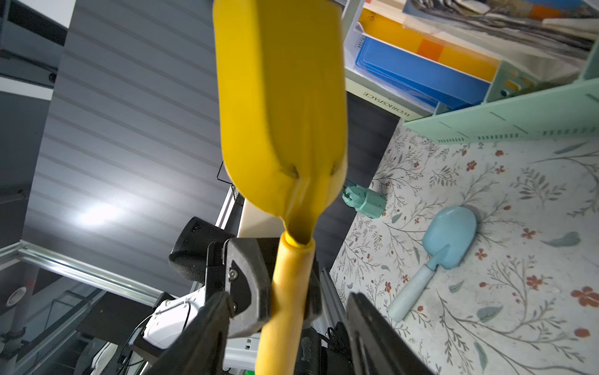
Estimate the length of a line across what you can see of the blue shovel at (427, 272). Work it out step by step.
True span ≈ 20.0 cm
Opposite edges: (400, 321), (465, 208)
Apparent span = √((465 − 400)² + (321 − 208)²) = 130 px
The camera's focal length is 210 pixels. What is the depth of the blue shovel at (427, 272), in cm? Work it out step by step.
Depth = focal length × true span / apparent span = 210 × 20.0 / 130 = 32.3 cm
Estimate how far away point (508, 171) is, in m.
0.28
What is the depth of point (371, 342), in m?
0.07
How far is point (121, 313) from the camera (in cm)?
68.3
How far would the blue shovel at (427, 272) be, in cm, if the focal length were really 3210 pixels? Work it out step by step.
Depth = focal length × true span / apparent span = 3210 × 20.0 / 130 = 493.8 cm
